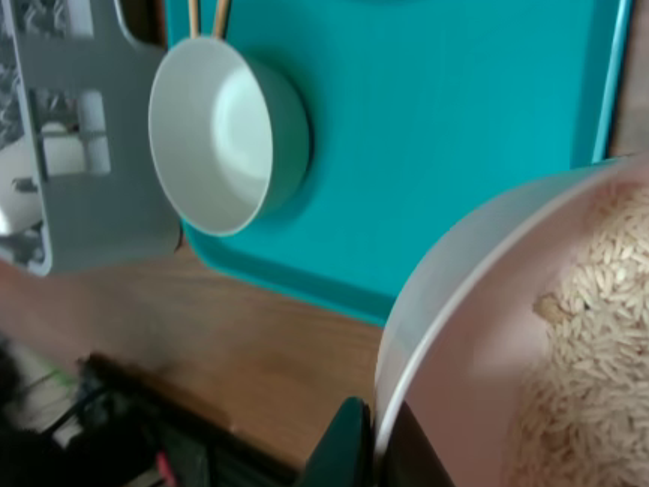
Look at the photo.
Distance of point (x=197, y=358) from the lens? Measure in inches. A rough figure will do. 18 inches
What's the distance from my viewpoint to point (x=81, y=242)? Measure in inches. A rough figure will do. 15 inches
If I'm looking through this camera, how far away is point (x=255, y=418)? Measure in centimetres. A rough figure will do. 42 centimetres
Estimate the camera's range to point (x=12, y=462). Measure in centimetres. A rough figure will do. 40 centimetres
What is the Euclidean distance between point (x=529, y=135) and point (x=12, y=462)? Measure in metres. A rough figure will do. 0.44 metres
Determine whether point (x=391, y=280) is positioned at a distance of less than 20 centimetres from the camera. no
